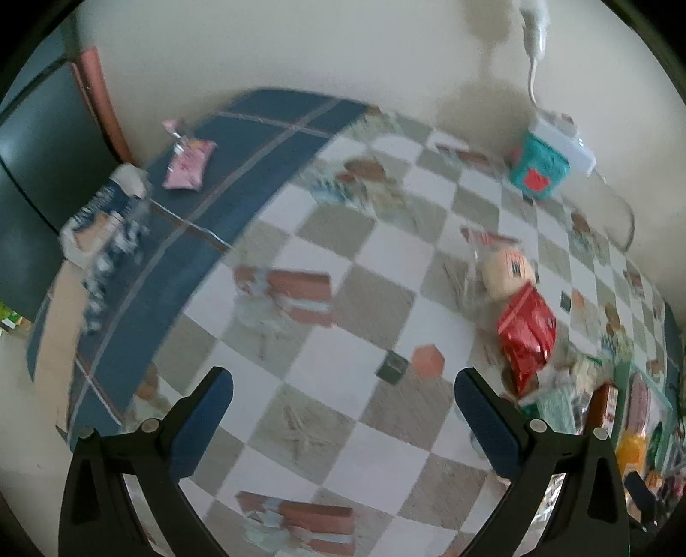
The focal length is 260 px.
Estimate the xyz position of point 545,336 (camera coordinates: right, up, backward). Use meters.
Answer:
(0.180, -0.037, -0.179)

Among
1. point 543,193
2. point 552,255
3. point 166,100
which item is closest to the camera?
point 552,255

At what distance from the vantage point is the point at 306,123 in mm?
349

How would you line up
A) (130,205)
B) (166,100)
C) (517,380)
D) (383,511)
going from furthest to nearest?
(166,100) > (130,205) > (517,380) > (383,511)

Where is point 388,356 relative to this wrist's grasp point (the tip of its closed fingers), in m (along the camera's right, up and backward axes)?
(0.038, -0.016, -0.078)

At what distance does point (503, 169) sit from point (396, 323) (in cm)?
33.6

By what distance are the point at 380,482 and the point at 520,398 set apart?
0.492 feet

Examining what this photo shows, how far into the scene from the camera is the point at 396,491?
0.526 feet

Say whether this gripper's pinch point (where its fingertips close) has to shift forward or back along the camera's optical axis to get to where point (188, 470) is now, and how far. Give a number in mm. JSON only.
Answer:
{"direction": "back", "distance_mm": 72}

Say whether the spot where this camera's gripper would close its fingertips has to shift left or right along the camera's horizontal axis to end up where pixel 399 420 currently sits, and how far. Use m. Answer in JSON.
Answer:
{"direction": "right", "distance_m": 0.046}

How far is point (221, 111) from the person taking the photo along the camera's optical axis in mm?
378

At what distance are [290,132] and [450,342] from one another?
13.98 inches

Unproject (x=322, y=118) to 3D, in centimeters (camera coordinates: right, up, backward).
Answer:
(-3.1, 28.7, -35.8)

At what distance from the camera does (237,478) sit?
0.516 ft

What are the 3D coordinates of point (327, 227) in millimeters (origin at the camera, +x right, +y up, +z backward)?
(-15, 68, -259)

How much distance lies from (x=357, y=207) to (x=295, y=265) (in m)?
0.096

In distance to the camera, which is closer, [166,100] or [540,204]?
[540,204]

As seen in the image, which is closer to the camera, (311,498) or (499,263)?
(311,498)

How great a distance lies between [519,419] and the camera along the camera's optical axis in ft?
0.212

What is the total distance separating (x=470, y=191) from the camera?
11.88 inches

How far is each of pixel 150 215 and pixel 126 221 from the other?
0.057 meters

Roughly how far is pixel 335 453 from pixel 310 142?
1.204 ft

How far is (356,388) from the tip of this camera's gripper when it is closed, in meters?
0.077

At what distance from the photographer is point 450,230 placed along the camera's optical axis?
0.881 feet

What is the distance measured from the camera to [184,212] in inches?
10.34

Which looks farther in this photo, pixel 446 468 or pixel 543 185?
pixel 543 185

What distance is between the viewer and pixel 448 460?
0.172 m
